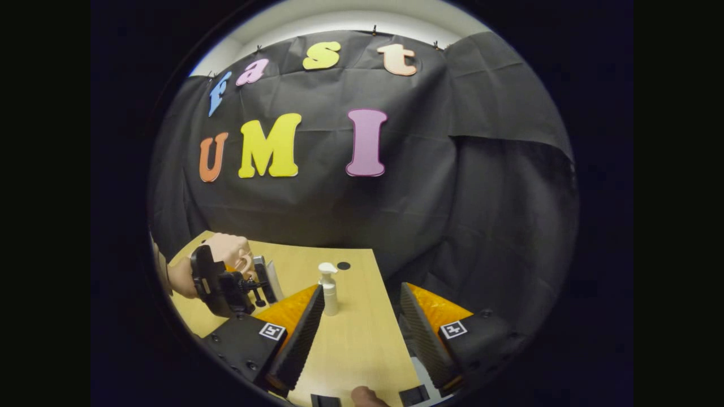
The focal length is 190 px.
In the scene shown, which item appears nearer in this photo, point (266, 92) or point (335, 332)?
point (335, 332)

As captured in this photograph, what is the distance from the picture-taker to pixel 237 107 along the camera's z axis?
60.9 centimetres

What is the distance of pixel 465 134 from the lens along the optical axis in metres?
0.694

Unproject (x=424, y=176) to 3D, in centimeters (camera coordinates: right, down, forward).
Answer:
(29.0, -17.1, 81.6)

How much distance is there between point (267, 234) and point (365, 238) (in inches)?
19.85

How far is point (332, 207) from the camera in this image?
0.786 metres

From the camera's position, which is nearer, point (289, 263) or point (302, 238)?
point (289, 263)

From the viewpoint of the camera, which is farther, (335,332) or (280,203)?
(280,203)

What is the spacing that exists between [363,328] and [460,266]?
636 millimetres

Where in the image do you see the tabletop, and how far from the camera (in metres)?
(356, 338), 0.336 metres

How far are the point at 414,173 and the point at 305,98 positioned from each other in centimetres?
68.2

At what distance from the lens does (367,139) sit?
0.714m

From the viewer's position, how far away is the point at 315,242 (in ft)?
2.738

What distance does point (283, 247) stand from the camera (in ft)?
2.603

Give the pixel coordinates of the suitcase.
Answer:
[230, 248]

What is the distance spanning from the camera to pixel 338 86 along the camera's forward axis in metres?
0.655

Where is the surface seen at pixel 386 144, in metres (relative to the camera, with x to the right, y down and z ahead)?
(0.095, -0.311, 0.733)

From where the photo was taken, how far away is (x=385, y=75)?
25.44 inches

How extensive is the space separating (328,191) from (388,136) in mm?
387

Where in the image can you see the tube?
(275, 280)
